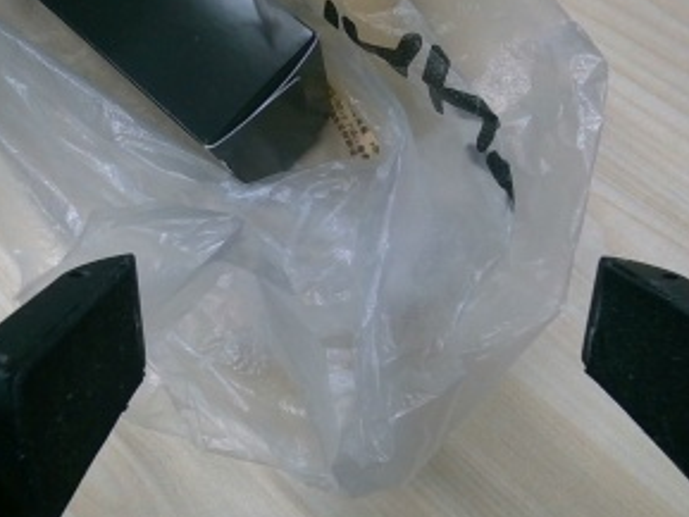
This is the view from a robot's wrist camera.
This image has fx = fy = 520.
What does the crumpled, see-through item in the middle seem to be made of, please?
Thin plastic

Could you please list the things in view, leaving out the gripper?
A plastic bag, a dark box, a light wood-grain surface

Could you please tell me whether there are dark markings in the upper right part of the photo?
Yes, there are.

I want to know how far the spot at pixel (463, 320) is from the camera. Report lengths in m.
0.186

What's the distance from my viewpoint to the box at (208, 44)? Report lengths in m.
0.162

